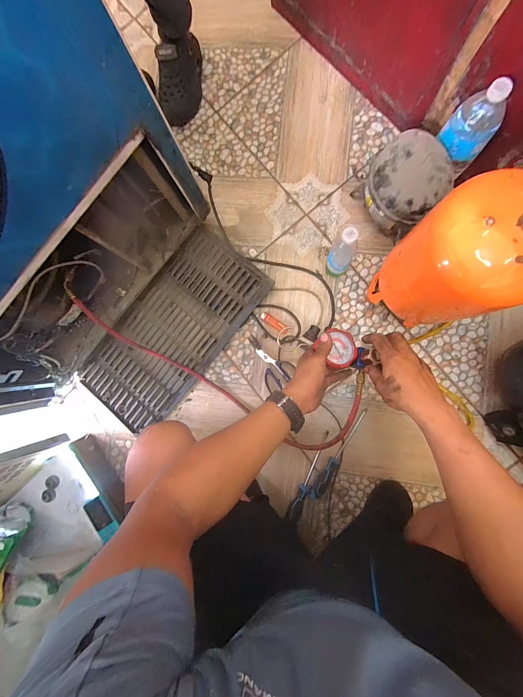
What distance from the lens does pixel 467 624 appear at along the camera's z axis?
1.398ft

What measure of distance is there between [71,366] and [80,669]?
640 mm

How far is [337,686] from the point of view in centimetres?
18.4

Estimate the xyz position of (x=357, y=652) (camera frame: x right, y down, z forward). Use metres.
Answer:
(0.075, 0.237, 0.209)

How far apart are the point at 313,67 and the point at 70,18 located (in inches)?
28.06

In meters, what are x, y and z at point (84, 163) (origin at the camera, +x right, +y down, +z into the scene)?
(-0.241, -0.251, 0.365)

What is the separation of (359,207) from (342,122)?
24.3 centimetres

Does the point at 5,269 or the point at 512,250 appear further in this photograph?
the point at 5,269

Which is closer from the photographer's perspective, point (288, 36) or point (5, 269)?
point (5, 269)

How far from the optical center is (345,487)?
2.216 feet

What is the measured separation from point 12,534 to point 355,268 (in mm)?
942

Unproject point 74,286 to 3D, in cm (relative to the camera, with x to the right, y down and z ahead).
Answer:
(-37.8, -12.6, 54.3)

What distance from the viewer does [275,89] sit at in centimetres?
73.9

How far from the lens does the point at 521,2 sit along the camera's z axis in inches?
15.21

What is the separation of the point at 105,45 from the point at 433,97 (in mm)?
642

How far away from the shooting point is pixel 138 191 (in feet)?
1.613

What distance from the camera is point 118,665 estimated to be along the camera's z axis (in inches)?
5.94

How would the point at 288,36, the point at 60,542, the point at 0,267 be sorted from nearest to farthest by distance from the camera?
the point at 0,267 < the point at 60,542 < the point at 288,36

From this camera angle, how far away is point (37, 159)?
31.7 centimetres

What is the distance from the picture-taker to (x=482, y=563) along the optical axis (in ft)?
0.940

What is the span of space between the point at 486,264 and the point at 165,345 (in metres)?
0.670

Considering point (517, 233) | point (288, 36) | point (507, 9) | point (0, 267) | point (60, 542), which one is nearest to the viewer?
point (517, 233)
